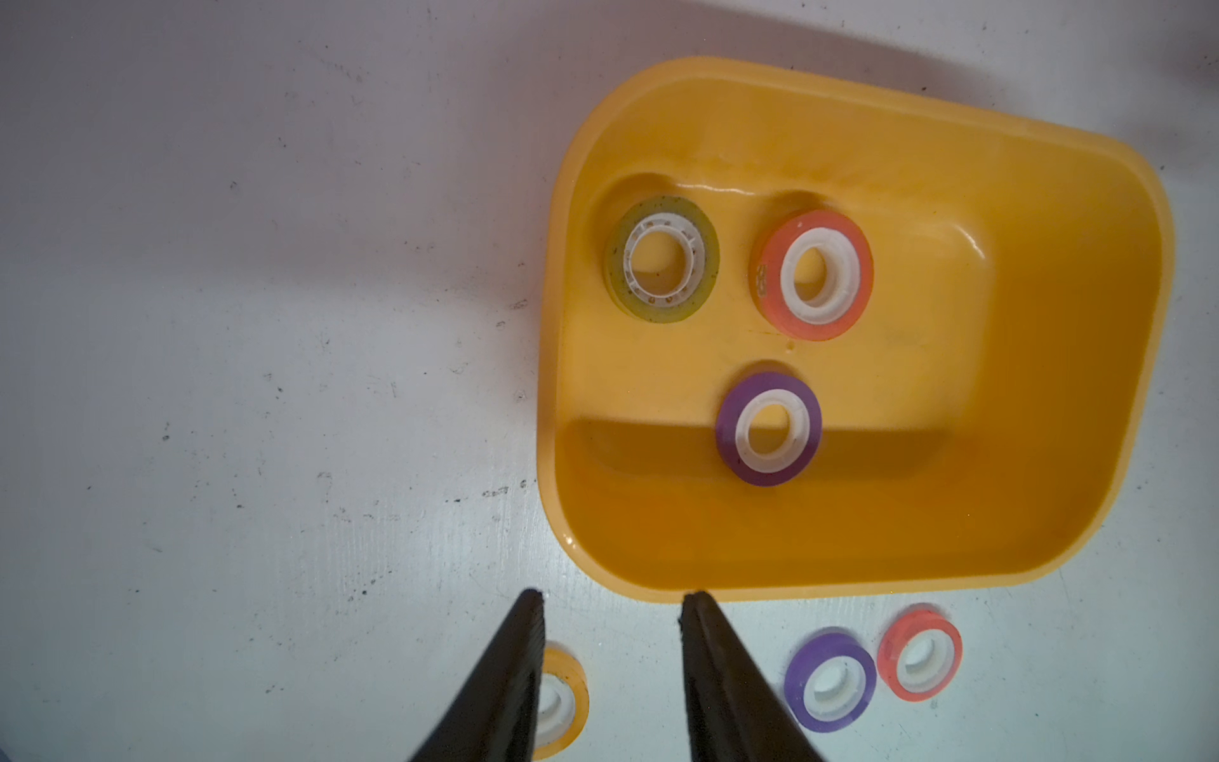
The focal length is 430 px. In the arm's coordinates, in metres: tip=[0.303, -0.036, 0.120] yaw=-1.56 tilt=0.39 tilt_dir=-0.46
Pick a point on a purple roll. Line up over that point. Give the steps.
Purple roll: at (769, 429)
Going straight down, the gripper lands at: (581, 513)
Error right in the image ≈ 0.102 m
Error up in the image ≈ 0.011 m
Image right, in the arm's axes = (cos(yaw), sin(yaw)) = (cos(-1.56), sin(-1.56)) = (0.011, -1.000)
Image up, in the arm's axes = (-sin(yaw), cos(yaw)) = (1.000, 0.011)
Move = error right * image right + error up * image up = 0.102 * (0.011, -1.000) + 0.011 * (1.000, 0.011) = (0.012, -0.102) m
Target = tip + move = (0.303, -0.036) + (0.012, -0.102) = (0.315, -0.138) m
Distance to move = sqrt(0.012^2 + (-0.102)^2) = 0.103 m
Lined up already (within 0.02 m)? 0.103 >= 0.02, so no
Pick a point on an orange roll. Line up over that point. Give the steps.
Orange roll: at (818, 274)
Going straight down, the gripper lands at: (581, 513)
Error right in the image ≈ 0.121 m
Error up in the image ≈ 0.083 m
Image right, in the arm's axes = (cos(yaw), sin(yaw)) = (cos(-1.56), sin(-1.56)) = (0.011, -1.000)
Image up, in the arm's axes = (-sin(yaw), cos(yaw)) = (1.000, 0.011)
Move = error right * image right + error up * image up = 0.121 * (0.011, -1.000) + 0.083 * (1.000, 0.011) = (0.084, -0.120) m
Target = tip + move = (0.303, -0.036) + (0.084, -0.120) = (0.387, -0.156) m
Distance to move = sqrt(0.084^2 + (-0.120)^2) = 0.146 m
Lined up already (within 0.02 m)? 0.146 >= 0.02, so no
